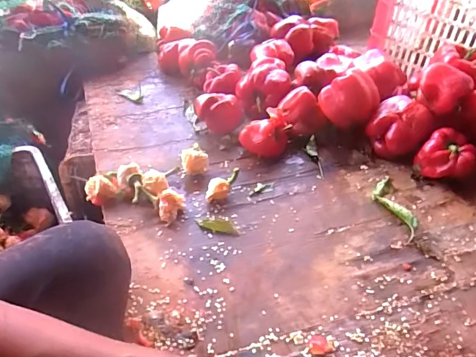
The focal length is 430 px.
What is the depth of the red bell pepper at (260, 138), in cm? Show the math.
Opposite edges: (238, 138), (288, 138)
Real size ≈ 9.2 cm
Apparent size = 288 - 238 = 50 px
Depth = focal length * real size / apparent size = 430 * 9.2 / 50 = 79.1 cm
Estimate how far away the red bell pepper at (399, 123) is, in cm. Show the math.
Opposite edges: (423, 104), (376, 155)
Real size ≈ 12.7 cm
Apparent size = sqrt((423 - 376)^2 + (155 - 104)^2) = 69 px
Depth = focal length * real size / apparent size = 430 * 12.7 / 69 = 79.1 cm
